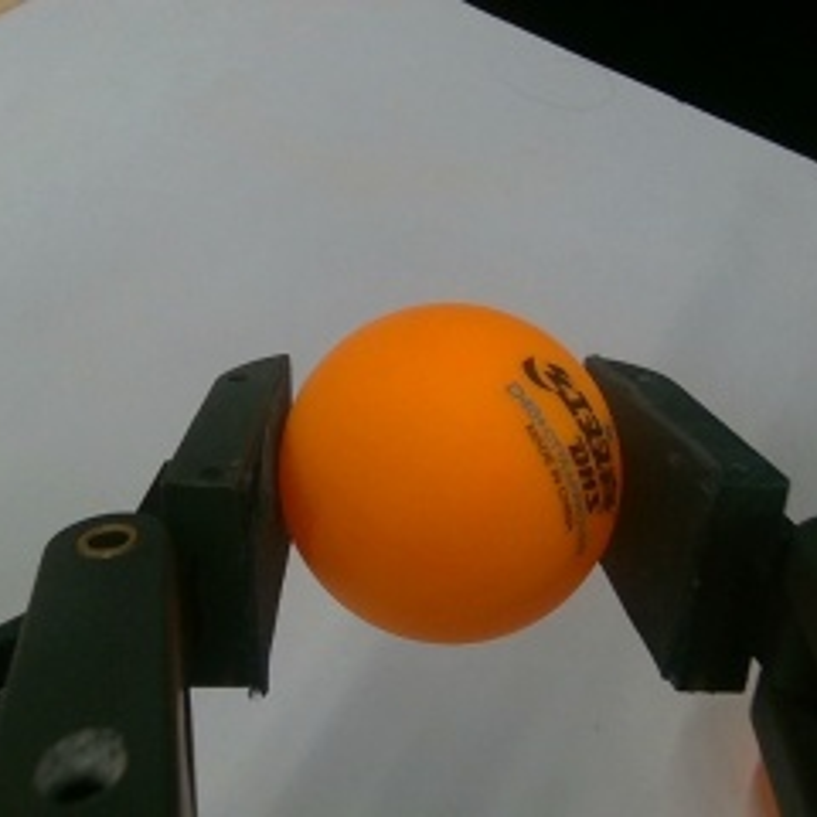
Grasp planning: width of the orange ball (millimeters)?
40
